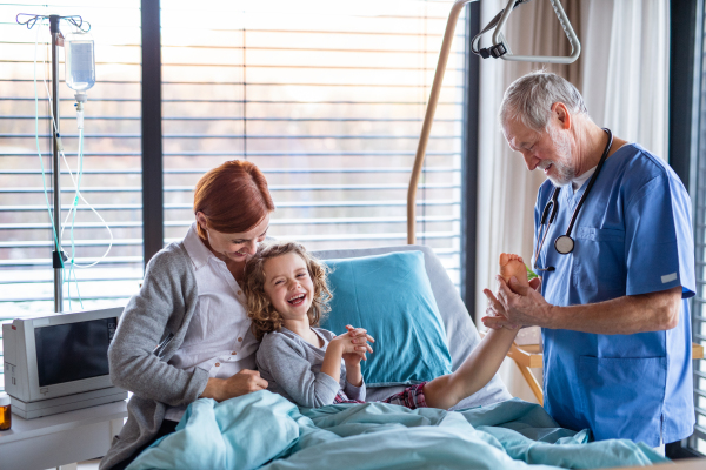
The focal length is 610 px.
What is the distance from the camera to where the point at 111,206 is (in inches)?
110

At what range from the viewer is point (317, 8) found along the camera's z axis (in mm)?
2910

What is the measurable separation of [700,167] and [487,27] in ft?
4.76

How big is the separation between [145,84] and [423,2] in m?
1.38

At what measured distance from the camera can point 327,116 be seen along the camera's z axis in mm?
2973

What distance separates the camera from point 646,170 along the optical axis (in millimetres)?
1445

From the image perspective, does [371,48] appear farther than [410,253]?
Yes

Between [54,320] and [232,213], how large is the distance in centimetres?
71

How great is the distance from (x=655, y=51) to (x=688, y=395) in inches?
68.6

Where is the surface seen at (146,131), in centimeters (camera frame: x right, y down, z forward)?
(-94, -48, 280)

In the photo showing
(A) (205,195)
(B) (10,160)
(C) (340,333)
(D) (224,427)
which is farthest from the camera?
(B) (10,160)

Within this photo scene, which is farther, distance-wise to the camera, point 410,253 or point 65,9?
point 65,9

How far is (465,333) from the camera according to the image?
2.22m

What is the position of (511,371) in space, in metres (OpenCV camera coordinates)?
(0.76, 0.66, 2.95)

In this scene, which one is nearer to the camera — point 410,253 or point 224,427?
point 224,427

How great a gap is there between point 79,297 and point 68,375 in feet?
2.41

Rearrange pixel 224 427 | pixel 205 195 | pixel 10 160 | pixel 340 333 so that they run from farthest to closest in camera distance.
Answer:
pixel 10 160, pixel 340 333, pixel 205 195, pixel 224 427

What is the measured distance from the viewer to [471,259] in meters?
3.17

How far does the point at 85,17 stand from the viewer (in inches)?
106

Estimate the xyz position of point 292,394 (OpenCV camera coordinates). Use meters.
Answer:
(-0.16, 0.42, 1.62)

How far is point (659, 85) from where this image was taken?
2707mm

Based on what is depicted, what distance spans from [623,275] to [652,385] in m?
0.28

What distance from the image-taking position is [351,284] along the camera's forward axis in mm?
2082
